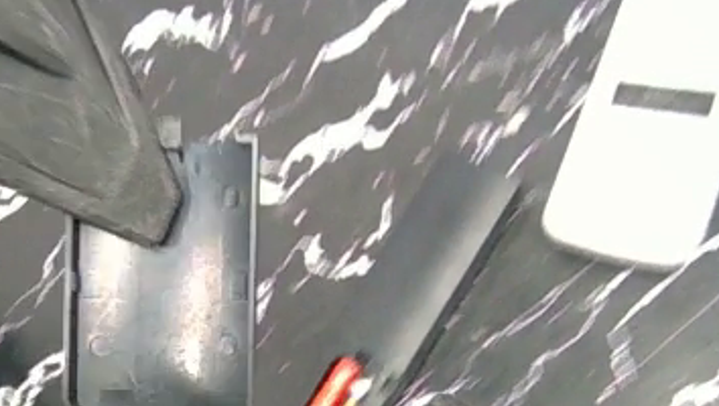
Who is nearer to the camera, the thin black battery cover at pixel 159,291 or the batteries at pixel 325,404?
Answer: thin black battery cover
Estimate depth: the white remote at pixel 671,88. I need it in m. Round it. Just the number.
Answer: 0.36
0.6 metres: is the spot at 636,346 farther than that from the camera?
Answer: Nope.
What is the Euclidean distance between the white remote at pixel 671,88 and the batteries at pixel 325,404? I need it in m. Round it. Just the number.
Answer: 0.18
